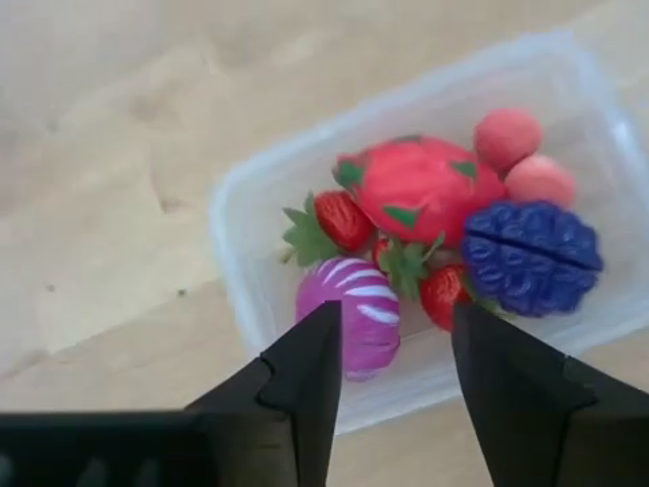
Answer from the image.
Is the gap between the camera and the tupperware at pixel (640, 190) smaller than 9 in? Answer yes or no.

Yes

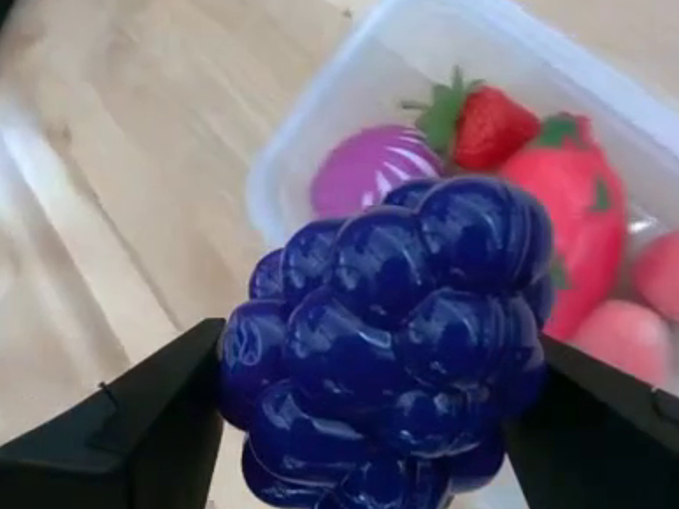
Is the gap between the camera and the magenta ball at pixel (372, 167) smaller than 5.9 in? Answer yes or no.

No

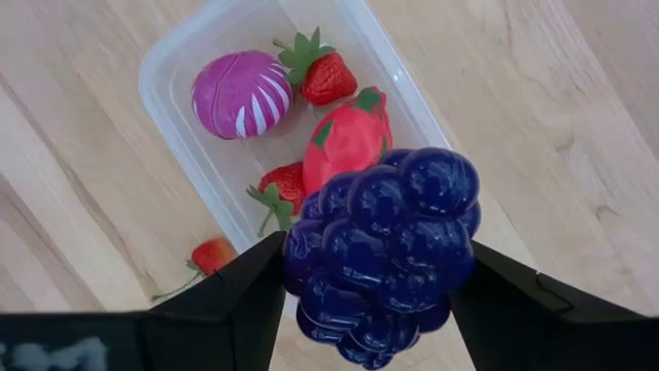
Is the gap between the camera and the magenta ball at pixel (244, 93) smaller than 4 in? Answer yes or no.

No

